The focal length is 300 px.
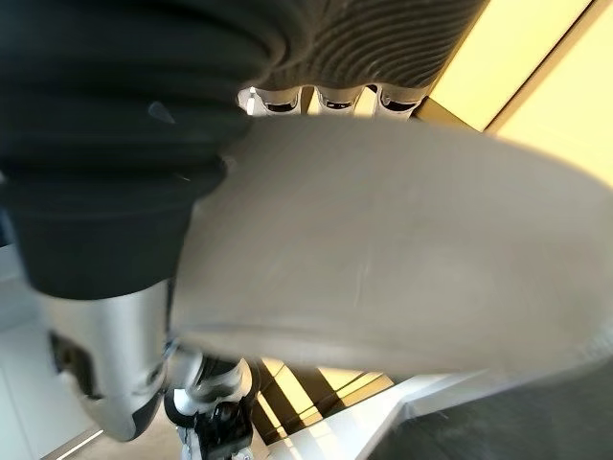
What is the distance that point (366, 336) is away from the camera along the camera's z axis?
92 millimetres

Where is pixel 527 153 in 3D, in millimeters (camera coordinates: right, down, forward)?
(66, -26, 86)

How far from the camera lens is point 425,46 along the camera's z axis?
0.267 feet

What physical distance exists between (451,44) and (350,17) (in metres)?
0.03

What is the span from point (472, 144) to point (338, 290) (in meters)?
0.06

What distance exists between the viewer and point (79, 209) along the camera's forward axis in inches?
2.21

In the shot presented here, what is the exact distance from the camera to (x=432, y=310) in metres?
0.10

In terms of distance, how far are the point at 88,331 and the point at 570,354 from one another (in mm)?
144

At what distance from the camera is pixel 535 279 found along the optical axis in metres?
0.09

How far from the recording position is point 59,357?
0.258ft

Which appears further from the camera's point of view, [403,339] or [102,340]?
[403,339]

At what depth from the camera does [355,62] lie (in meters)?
0.09

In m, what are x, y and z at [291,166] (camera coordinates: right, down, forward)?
(0.000, -0.022, 0.084)

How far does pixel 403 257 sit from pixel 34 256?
0.292 feet

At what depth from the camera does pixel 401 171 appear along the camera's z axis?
8.6 cm

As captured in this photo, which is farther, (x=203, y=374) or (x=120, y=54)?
(x=203, y=374)

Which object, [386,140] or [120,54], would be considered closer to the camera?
[120,54]

